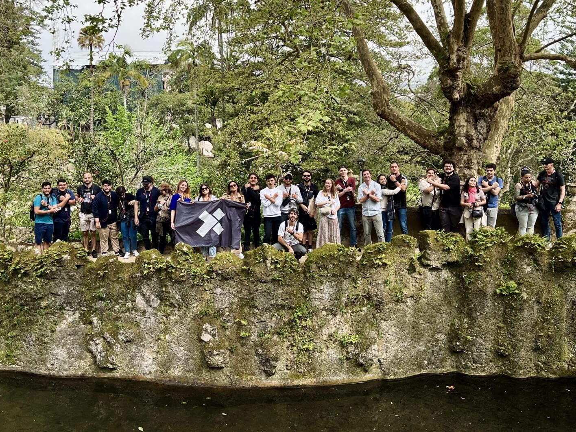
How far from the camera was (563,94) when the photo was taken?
18.5 meters

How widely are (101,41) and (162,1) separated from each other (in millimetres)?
4736

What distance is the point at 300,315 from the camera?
7.93 metres

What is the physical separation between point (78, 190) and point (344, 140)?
1378 cm

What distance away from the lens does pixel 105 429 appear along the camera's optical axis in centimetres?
634

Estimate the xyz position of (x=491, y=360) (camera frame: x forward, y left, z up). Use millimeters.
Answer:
(8104, -3169, -2256)

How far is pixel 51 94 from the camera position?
123 feet

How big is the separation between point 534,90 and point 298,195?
16600mm

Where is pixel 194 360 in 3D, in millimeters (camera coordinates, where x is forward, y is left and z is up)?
(7898, 1422, -2196)

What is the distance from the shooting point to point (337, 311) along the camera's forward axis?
7999 mm

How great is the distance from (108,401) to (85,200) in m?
4.61

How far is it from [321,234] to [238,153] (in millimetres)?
11645

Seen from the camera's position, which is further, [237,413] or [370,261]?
[370,261]

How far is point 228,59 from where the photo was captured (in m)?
16.5

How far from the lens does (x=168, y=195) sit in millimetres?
10367

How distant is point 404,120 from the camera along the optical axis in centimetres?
1199

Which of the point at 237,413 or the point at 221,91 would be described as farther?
the point at 221,91

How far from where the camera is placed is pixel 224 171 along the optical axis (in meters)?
19.3

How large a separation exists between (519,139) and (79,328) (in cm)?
1635

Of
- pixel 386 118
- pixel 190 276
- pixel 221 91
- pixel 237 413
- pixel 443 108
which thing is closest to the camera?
pixel 237 413

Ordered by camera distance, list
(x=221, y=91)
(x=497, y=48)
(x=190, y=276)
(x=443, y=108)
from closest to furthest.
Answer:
(x=190, y=276) < (x=497, y=48) < (x=443, y=108) < (x=221, y=91)

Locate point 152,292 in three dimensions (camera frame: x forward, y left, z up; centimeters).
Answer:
(803, 210, -119)

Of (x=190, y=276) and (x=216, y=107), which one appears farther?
(x=216, y=107)
